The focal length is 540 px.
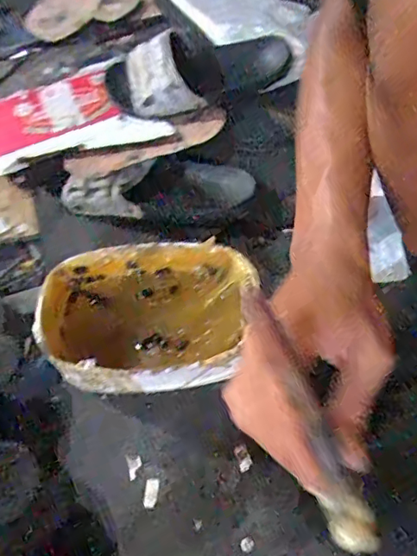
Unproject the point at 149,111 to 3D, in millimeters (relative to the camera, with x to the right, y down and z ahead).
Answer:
(-75, -213, 688)

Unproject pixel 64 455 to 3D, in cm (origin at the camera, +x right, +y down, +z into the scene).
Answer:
(-13.2, 16.2, 49.5)

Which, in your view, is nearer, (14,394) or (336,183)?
(336,183)

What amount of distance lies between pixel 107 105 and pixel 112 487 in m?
0.486

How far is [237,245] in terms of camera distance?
0.606 metres

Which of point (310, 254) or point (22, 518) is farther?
point (22, 518)

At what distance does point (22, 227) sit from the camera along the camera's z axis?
2.069 feet

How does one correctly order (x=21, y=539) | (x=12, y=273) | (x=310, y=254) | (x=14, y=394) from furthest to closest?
(x=12, y=273) > (x=14, y=394) > (x=21, y=539) > (x=310, y=254)

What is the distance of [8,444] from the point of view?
48.7 cm

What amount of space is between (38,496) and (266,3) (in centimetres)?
68.4

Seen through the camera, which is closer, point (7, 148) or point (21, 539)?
point (21, 539)

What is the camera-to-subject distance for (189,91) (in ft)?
2.255

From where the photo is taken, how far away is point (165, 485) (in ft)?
1.632

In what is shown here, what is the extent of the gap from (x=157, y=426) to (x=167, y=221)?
0.233m

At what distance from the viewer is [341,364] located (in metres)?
0.293

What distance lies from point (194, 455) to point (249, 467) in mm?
53

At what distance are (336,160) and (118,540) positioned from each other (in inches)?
14.50

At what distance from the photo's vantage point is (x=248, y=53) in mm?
715

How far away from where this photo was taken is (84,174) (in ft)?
2.001

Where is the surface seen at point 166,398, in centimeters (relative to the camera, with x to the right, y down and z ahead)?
(-4.1, 11.7, 52.3)

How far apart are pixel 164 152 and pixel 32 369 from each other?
0.953 ft

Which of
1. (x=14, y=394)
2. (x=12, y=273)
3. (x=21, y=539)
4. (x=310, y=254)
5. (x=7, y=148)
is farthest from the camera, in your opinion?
(x=7, y=148)

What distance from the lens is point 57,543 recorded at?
1.522ft
